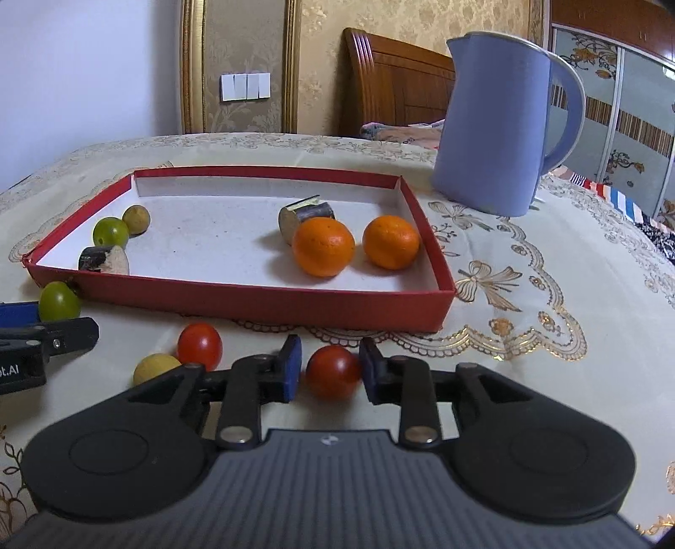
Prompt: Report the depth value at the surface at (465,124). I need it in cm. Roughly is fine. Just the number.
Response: 34

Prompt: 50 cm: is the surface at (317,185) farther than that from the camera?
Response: no

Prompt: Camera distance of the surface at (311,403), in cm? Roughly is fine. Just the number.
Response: 14

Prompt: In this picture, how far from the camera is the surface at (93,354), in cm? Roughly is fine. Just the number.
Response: 15

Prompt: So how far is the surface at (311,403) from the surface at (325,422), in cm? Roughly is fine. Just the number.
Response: 1

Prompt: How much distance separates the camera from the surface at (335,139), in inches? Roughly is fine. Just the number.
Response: 23

